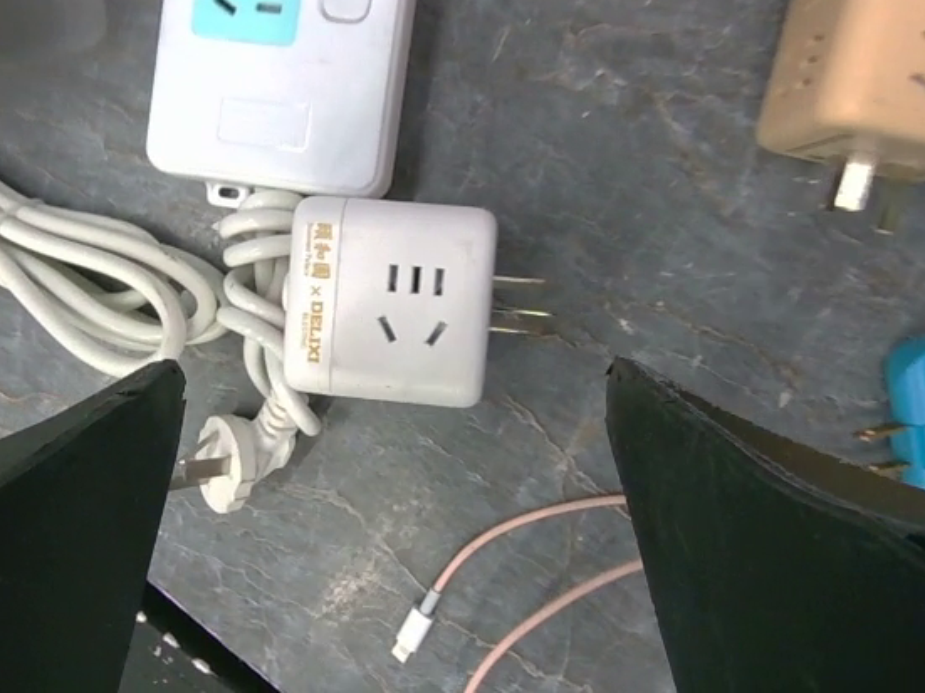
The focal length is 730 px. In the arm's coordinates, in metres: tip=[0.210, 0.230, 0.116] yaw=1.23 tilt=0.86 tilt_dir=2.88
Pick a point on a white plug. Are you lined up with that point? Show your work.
White plug: at (390, 260)
Where the gripper would land, going straight down: (412, 348)
Offset right in the image: about -0.006 m
Offset up in the image: about 0.024 m
Image right, in the arm's axes = (cos(yaw), sin(yaw)) = (cos(1.23), sin(1.23)) = (0.334, 0.942)
Image up, in the arm's axes = (-sin(yaw), cos(yaw)) = (-0.942, 0.334)
Move = offset right * image right + offset up * image up = -0.006 * (0.334, 0.942) + 0.024 * (-0.942, 0.334) = (-0.025, 0.002) m
Target = tip + move = (0.210, 0.230) + (-0.025, 0.002) = (0.185, 0.232) m
Distance to move = sqrt((-0.025)^2 + 0.002^2) = 0.025 m
Lined up (within 0.02 m)? 0.025 >= 0.02, so no
